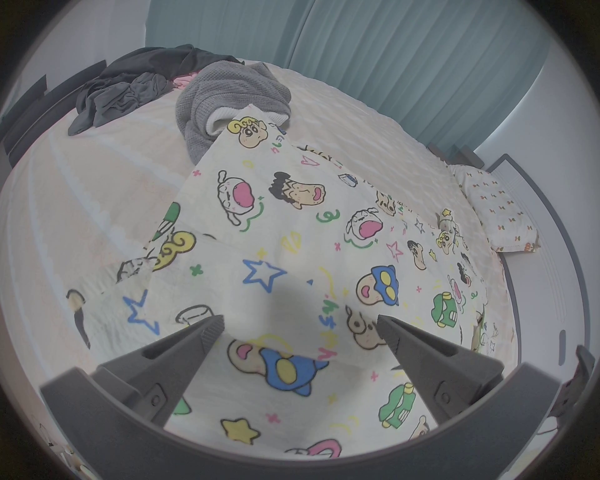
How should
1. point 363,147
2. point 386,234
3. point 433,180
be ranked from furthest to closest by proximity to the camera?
point 433,180, point 363,147, point 386,234

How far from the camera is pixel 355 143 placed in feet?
1.030

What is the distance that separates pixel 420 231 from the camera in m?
0.217

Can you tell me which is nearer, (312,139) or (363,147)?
(312,139)

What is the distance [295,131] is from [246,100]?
0.329ft

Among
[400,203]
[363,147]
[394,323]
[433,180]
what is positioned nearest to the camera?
[394,323]

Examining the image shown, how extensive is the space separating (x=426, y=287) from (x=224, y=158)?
27.5cm

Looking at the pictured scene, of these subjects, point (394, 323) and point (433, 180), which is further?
point (433, 180)

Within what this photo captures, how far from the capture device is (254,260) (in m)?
0.110

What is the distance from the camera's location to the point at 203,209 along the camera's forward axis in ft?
0.407

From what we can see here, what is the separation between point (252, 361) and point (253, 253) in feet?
0.233

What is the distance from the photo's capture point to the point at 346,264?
13.4cm

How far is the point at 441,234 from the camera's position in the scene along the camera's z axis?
0.773 ft

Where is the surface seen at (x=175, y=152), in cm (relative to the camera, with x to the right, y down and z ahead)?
(-15.0, -10.7, 15.3)

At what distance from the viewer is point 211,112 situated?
13.0cm

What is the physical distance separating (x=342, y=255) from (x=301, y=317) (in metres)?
0.066

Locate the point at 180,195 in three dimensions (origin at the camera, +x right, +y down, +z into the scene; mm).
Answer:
(-106, -40, 122)

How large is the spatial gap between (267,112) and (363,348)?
295 millimetres

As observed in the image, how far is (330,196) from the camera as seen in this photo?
0.522ft

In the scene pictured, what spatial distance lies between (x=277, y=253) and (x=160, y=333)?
0.091 metres

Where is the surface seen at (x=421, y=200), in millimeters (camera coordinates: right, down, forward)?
(262, -84, 291)

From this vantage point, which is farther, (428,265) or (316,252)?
(428,265)

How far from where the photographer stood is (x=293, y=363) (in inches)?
3.03
